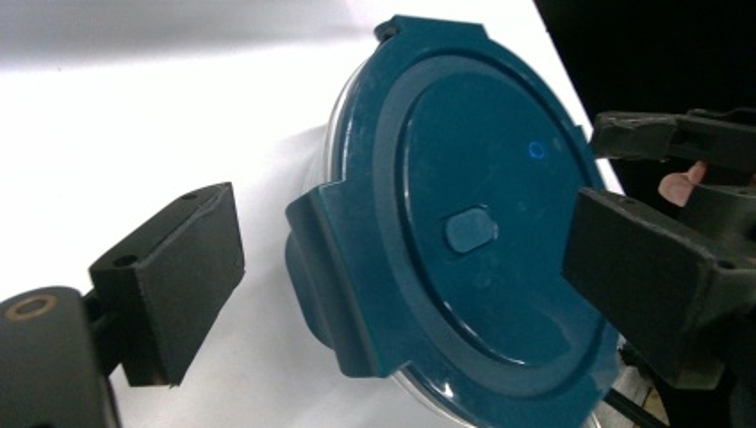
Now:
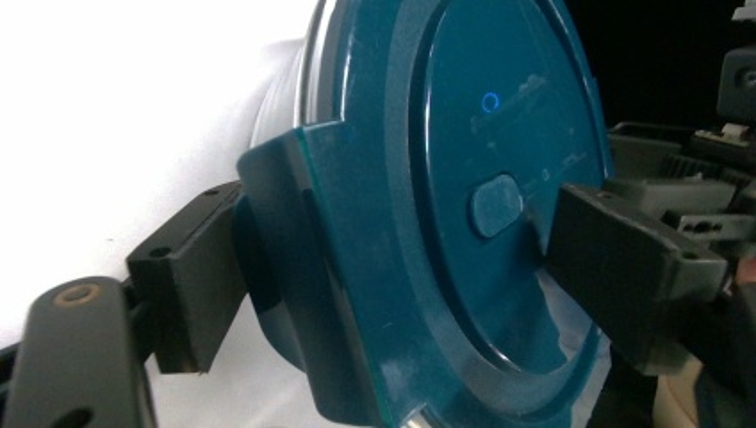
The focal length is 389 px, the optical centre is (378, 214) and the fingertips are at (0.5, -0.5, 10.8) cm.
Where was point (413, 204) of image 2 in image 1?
[400, 231]
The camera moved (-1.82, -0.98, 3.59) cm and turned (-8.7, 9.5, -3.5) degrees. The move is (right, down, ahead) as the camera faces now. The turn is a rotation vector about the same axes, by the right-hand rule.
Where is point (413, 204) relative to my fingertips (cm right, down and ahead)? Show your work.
Match in image 1: (400, 231)
Lens distortion: small
Corrected for the turn = (400, 231) rotated by (8.7, -9.5, 3.5) degrees = (336, 171)
Parallax in x = 336 - 413 = -77 px
Pixels from centre = 336 - 378 = -42 px
Depth = (focal length * move right - pixels from centre * move ahead) / parallax = (389 * (-1.82) - (-42) * 3.59) / (-77) = (-707.98 - (-150.78)) / (-77) = -557.2 / (-77) = 7.2 cm
Right of the camera = (x - centre x) * depth / focal length = (413 - 378) * 7.2 / 389 = 0.6 cm
Down from the camera = (y - centre y) * depth / focal length = (204 - 214) * 7.2 / 389 = -0.2 cm
From the fingertips = (right, down, depth) - fingertips = (0.6, -0.2, 7.2) - (0.5, -0.5, 10.8) = (0.1, 0.3, -3.6) cm
Between the fingers? maybe
